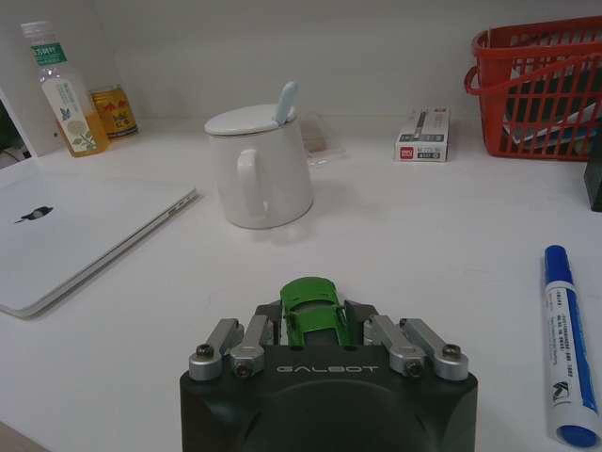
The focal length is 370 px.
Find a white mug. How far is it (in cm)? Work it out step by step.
Position in the image: (261, 165)
Edge pixels: (215, 176), (306, 157)
Apparent span = sqrt((306 - 215)**2 + (176 - 157)**2) = 93 px
Real span ~ 8.5 cm
Distance from the camera = focal length * real span / apparent span = 370 * 8.5 / 93 = 33.8 cm
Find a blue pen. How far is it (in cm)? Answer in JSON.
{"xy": [566, 344], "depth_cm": 18.7}
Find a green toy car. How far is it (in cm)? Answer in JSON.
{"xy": [312, 307], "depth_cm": 22.9}
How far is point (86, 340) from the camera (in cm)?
25.4
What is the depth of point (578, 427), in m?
0.156
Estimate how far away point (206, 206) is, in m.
0.406
